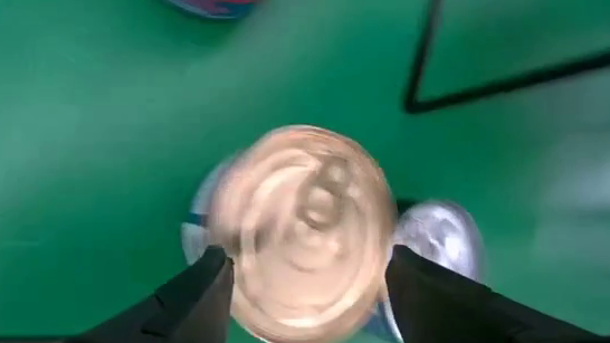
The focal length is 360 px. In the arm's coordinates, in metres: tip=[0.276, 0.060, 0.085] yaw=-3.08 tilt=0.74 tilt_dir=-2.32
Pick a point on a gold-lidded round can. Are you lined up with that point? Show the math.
Gold-lidded round can: at (305, 249)
Going straight down, the gripper lands at: (270, 263)
Offset right in the image ≈ 0.015 m
Offset up in the image ≈ 0.005 m
Image right, in the arm's axes = (cos(yaw), sin(yaw)) = (cos(-3.08), sin(-3.08)) = (-0.998, -0.062)
Image up, in the arm's axes = (-sin(yaw), cos(yaw)) = (0.062, -0.998)
Move = offset right · image right + offset up · image up = 0.015 · (-0.998, -0.062) + 0.005 · (0.062, -0.998) = (-0.015, -0.006) m
New position = tip + move = (0.276, 0.060) + (-0.015, -0.006) = (0.261, 0.054) m
Distance to move = √((-0.015)² + (-0.006)²) = 0.016 m
Lined up (within 0.02 m)? 0.016 < 0.02, so yes
